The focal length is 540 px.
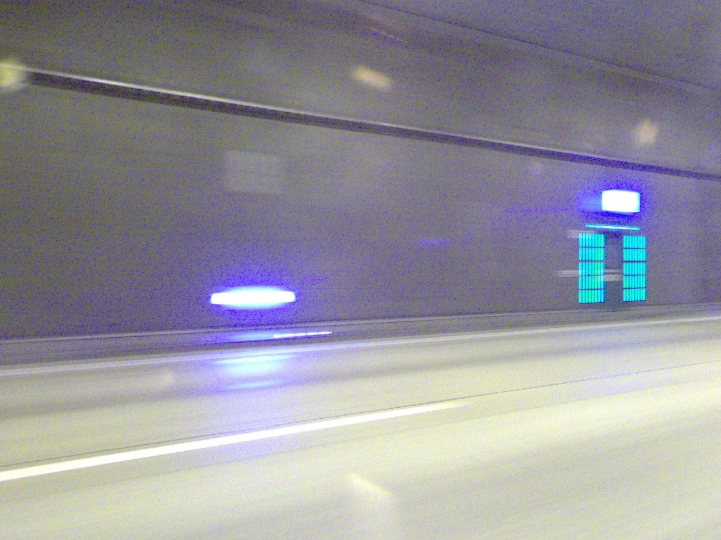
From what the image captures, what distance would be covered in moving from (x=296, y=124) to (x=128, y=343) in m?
4.79

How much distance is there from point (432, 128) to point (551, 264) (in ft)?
15.7

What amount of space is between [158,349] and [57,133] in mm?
3510

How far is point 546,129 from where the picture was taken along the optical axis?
13519 millimetres

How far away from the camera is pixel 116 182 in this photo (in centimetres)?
880

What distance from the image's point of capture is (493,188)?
494 inches

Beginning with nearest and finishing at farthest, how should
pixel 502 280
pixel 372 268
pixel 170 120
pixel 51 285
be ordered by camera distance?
pixel 51 285, pixel 170 120, pixel 372 268, pixel 502 280

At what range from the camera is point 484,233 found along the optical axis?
12471 millimetres

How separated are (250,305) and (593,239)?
9463 millimetres

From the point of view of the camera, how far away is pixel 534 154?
43.2 ft

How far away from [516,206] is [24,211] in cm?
996

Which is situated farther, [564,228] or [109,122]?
[564,228]

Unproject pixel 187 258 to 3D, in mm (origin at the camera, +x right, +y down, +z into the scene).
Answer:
(-2918, -191, 9316)

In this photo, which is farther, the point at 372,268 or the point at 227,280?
the point at 372,268

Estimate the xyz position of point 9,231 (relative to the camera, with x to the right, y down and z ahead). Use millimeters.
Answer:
(-5109, -540, 8117)

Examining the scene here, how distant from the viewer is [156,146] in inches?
356

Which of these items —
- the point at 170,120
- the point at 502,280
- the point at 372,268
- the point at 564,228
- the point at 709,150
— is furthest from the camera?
the point at 709,150

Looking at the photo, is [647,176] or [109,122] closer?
[109,122]

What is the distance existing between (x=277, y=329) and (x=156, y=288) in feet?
6.79

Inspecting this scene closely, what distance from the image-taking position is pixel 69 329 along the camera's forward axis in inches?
334

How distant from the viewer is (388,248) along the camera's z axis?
1122 centimetres

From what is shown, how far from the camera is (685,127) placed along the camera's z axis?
16.2 meters

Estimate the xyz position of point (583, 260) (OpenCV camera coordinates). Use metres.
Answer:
(5.92, -0.23, 14.14)
